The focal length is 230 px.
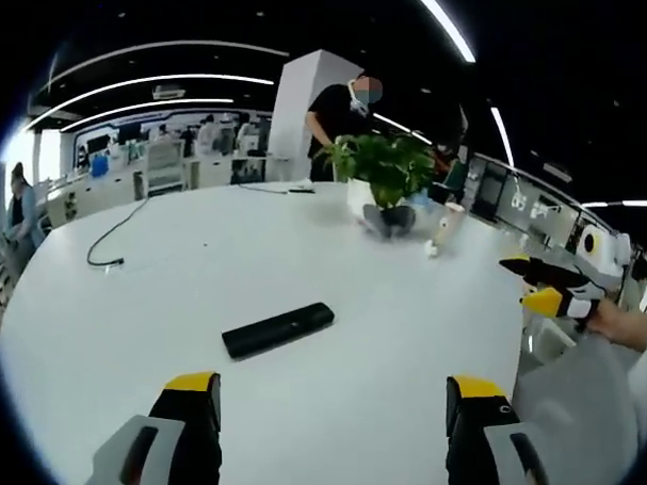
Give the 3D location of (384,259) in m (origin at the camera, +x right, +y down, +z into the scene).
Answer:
(0.138, 0.038, 0.498)

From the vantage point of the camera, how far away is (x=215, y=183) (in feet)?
7.678

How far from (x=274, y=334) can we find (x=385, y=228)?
429mm

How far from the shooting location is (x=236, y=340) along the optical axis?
0.746ft

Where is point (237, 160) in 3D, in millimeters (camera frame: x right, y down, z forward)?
(-1059, -1023, 2502)

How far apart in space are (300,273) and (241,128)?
3284 millimetres

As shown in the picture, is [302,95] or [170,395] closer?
[170,395]

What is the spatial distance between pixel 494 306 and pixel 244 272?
52.0 cm

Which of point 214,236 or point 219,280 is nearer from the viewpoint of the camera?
point 219,280

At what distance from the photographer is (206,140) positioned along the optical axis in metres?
2.593

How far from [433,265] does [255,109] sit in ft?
20.553

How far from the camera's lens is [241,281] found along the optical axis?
1.147 ft

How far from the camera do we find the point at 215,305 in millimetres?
289

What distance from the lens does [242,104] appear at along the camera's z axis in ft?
15.921

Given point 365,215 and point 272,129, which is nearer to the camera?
point 365,215

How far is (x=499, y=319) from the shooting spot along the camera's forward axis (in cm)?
33.6

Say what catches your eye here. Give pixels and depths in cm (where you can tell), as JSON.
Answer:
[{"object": "black cable", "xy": [92, 248]}, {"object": "potted green plant", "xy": [383, 176], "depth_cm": 61.5}, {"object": "small white bottle", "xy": [448, 225], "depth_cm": 57.4}, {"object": "black remote control", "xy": [278, 329], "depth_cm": 25.6}, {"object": "person", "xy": [339, 113], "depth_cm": 136.8}, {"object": "white table", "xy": [249, 257], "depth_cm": 42.4}]

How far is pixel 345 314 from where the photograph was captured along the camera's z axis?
31.3 cm
